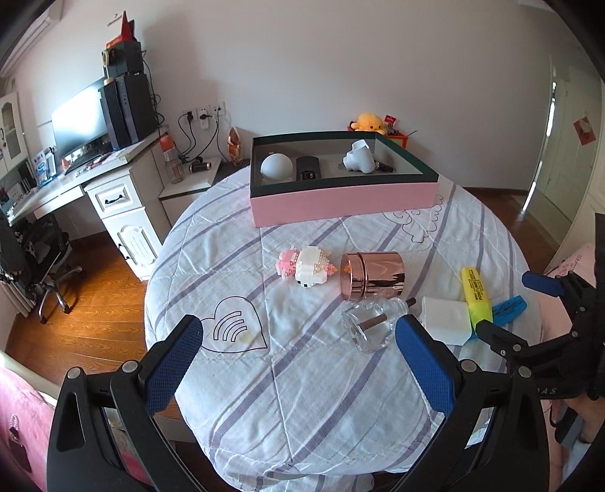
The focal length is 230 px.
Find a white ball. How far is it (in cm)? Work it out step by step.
Location: (276, 165)
Edge pixels: (260, 168), (293, 168)
Apparent size = 293 − 260 = 33 px
Real size ≈ 4.7 cm
Distance from the camera = focal length × real size / apparent size = 230 × 4.7 / 33 = 32.8 cm
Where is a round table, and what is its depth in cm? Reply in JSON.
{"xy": [235, 379], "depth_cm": 16.1}
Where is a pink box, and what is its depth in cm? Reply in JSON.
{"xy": [340, 199], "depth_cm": 30.0}
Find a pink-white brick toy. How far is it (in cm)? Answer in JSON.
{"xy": [306, 265], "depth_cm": 21.9}
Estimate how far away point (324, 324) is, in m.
0.20
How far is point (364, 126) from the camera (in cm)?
114.4
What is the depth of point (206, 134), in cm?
118.9
